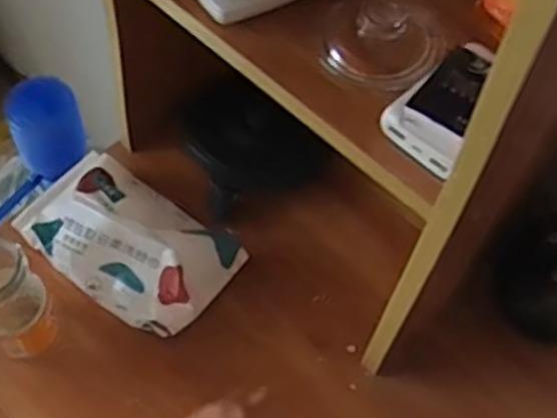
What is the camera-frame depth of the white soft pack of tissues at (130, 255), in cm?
65.6
